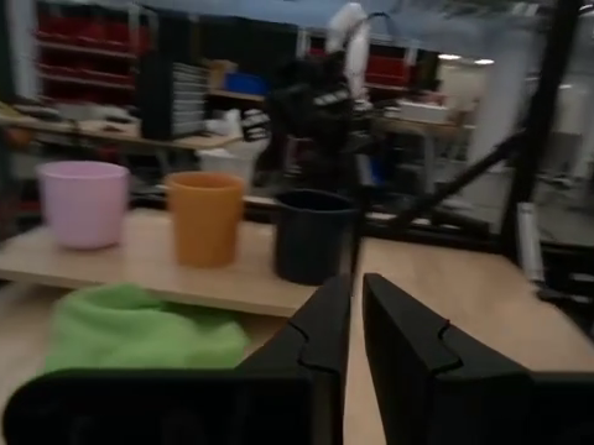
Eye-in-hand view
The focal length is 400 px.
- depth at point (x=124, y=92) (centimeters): 382.3
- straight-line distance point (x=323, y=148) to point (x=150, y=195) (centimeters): 38.8
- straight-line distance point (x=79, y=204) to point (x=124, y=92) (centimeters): 379.9
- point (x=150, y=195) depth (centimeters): 85.2
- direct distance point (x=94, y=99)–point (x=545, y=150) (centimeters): 406.0
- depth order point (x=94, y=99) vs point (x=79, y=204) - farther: point (x=94, y=99)
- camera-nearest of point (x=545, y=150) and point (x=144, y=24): point (x=545, y=150)
